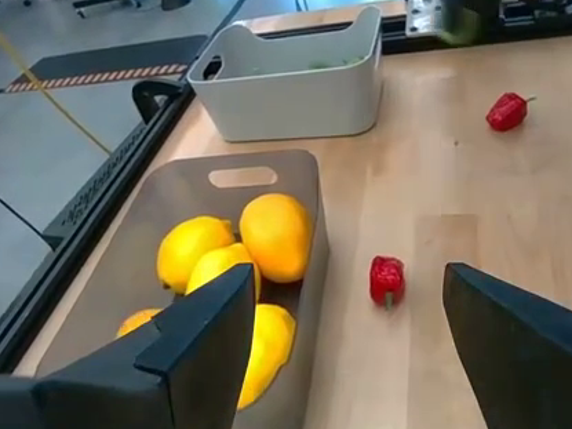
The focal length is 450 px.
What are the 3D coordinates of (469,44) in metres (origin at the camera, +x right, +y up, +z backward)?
(0.223, 0.206, -0.528)

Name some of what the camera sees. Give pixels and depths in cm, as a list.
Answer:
- dark grey bin [116,291]: 31.4 cm

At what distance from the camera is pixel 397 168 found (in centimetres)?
41.1

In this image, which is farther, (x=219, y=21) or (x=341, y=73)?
(x=219, y=21)

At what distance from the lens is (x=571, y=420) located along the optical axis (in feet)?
0.198

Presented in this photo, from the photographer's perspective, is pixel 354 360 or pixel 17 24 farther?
pixel 17 24

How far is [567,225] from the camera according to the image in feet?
1.048

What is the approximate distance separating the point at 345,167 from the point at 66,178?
206.9 cm

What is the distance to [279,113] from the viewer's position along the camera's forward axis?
458mm

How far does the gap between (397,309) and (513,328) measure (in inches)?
9.56

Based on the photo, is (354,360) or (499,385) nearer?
(499,385)

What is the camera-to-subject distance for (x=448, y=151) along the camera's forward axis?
40.9 centimetres

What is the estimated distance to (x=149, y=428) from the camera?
5.4 centimetres

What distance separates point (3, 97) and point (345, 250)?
3567 mm

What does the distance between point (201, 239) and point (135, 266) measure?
52 mm

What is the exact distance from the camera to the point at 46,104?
2902 mm

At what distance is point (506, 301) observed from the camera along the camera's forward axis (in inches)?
3.11

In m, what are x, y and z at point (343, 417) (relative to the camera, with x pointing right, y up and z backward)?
(0.035, -0.123, -0.269)
